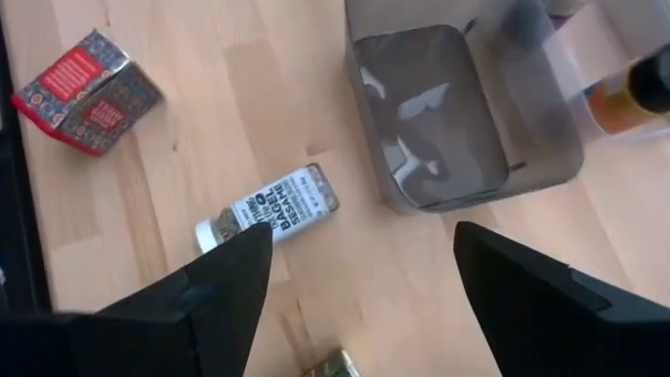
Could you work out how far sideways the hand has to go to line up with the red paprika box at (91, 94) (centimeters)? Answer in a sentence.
The side offset from the fingertips to the red paprika box at (91, 94) works out to 19.0 centimeters left.
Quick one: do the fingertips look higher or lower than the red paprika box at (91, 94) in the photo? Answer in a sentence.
In the photo, the fingertips appear lower than the red paprika box at (91, 94).
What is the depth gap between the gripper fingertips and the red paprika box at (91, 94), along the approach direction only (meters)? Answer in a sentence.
The remaining forward travel before the fingers are even with the red paprika box at (91, 94) is 0.171 meters.
